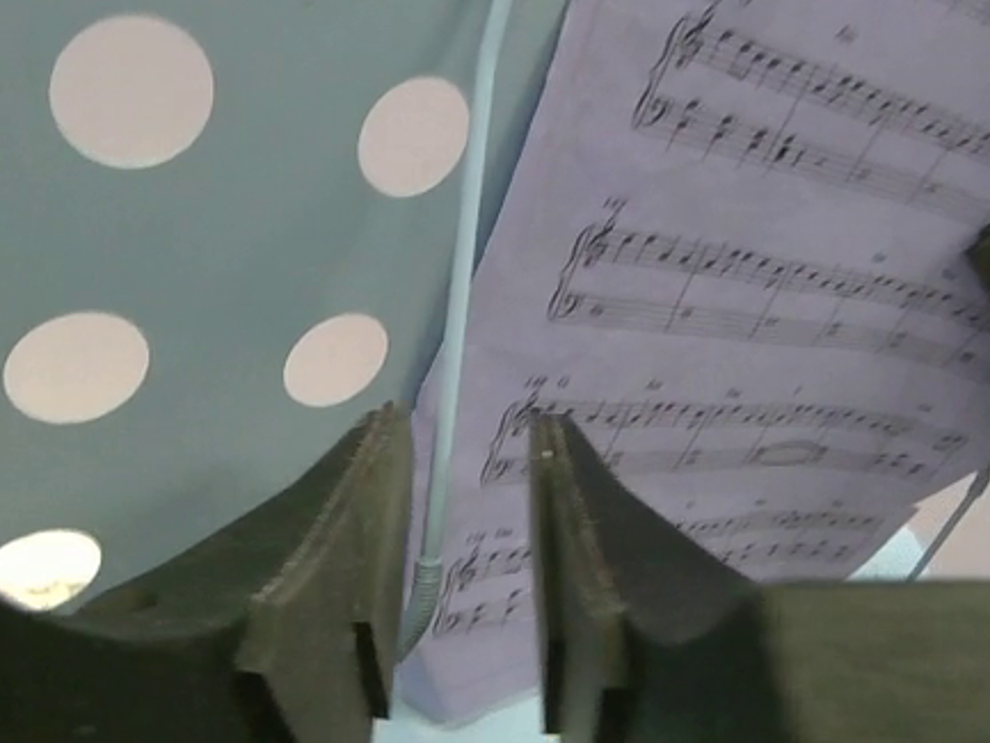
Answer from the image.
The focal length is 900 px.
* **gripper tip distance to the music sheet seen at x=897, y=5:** 11.2 centimetres.
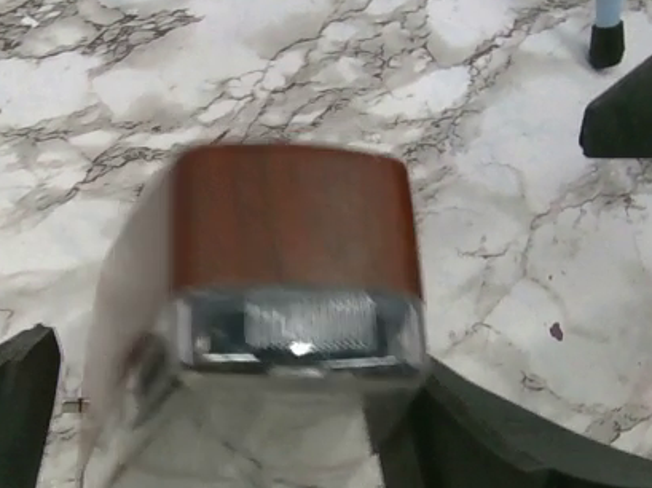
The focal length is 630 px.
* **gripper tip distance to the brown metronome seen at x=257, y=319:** 6.7 centimetres.
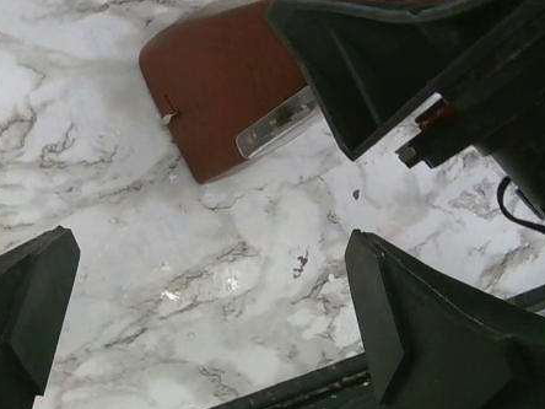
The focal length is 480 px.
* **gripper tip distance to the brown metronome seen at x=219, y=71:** 15.6 centimetres.
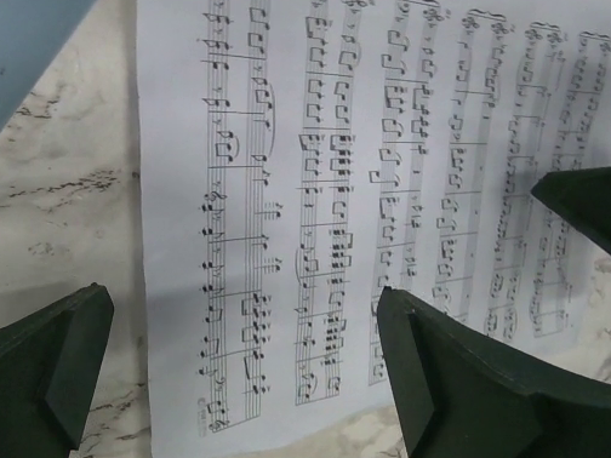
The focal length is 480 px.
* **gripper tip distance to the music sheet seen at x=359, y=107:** 9.9 centimetres.
